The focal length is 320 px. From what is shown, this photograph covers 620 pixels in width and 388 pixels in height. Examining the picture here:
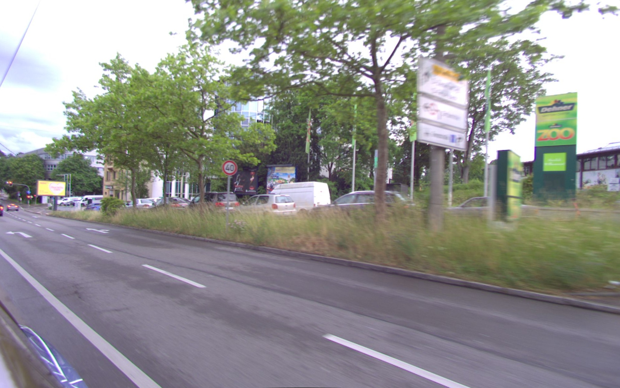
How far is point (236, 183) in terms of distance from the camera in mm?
33539

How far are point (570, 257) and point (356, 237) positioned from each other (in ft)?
14.5

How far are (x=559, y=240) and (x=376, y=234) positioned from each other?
395 centimetres

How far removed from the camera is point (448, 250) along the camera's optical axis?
6.92m

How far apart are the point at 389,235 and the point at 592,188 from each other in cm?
2533

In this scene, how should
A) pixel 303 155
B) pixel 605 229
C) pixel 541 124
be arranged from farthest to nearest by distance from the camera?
pixel 303 155, pixel 541 124, pixel 605 229

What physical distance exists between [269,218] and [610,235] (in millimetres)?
9484

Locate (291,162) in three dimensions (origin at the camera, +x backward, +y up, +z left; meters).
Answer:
(-28.28, 2.59, 1.19)

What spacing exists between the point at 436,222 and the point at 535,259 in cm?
238

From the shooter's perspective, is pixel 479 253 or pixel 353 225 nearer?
pixel 479 253

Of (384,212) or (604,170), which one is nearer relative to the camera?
(384,212)

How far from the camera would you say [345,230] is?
940 cm

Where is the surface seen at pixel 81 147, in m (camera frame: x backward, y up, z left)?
(-20.82, 2.87, 14.48)

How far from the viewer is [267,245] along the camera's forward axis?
34.6ft

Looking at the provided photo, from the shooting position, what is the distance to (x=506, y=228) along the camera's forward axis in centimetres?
685

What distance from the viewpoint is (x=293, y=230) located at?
11115 millimetres

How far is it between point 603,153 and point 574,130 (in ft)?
107

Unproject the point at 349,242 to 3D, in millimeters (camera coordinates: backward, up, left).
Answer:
(-8809, -1306, -1210)

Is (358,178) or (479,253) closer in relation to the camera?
(479,253)

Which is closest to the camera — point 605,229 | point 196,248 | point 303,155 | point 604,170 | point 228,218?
point 605,229

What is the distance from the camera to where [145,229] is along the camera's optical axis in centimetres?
1826

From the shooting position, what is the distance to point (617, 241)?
5.85 m

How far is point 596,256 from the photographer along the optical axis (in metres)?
5.40
